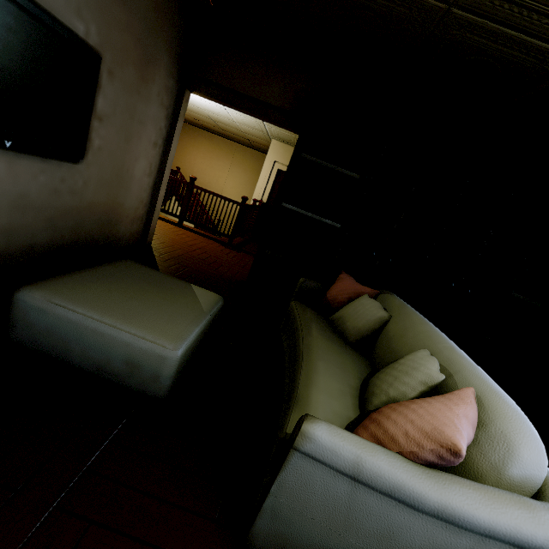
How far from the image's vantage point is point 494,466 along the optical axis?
87 cm

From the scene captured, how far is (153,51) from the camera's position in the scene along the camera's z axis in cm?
274

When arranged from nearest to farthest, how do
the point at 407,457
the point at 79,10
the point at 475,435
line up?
the point at 407,457 < the point at 475,435 < the point at 79,10

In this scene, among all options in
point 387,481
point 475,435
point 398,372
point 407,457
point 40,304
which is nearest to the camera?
point 387,481

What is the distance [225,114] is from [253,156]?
4.25 meters

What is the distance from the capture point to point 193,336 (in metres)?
1.62

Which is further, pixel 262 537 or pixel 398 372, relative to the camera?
pixel 398 372

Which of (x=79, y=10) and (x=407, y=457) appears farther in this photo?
(x=79, y=10)

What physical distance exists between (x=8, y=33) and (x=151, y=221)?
235 cm

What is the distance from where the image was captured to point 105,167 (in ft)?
8.91

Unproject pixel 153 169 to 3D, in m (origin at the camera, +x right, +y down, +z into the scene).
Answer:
(-1.55, -1.34, 3.51)

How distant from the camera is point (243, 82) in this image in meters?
3.30

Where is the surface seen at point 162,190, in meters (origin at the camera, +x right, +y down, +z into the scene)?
(-1.54, -1.16, 3.78)

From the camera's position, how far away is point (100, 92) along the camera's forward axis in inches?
91.8

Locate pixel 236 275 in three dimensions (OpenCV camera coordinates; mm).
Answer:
(-580, 20, 4168)

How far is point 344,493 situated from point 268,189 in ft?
26.3

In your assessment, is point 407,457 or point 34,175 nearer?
point 407,457

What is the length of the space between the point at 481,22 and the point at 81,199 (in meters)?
3.41

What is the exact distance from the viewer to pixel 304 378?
1.42 meters

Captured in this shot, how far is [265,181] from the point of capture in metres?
8.13

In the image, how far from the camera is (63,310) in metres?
1.42

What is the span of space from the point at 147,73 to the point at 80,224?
5.47 feet

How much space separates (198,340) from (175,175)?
10.1 m
